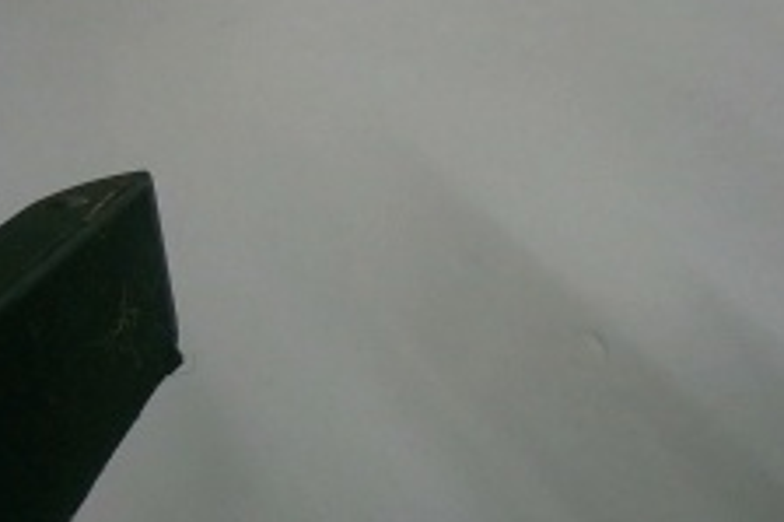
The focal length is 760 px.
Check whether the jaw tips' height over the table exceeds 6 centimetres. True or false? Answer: False.
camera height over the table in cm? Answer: 13.0 centimetres.
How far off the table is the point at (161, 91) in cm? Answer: 0.0 centimetres.
